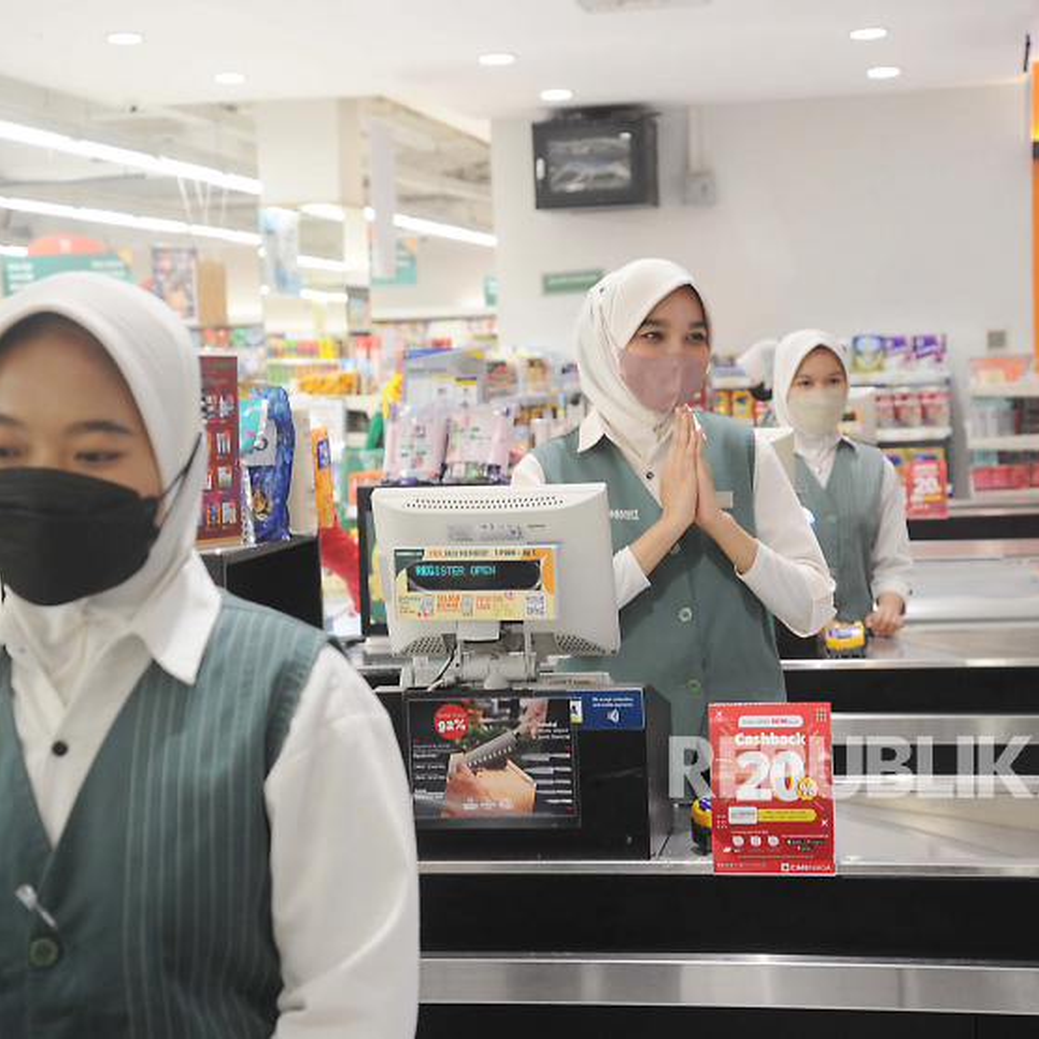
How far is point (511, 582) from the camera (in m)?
2.109
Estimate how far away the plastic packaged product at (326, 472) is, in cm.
303.1
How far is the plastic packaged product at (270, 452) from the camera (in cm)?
267.8
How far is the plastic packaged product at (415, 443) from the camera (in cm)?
374.0
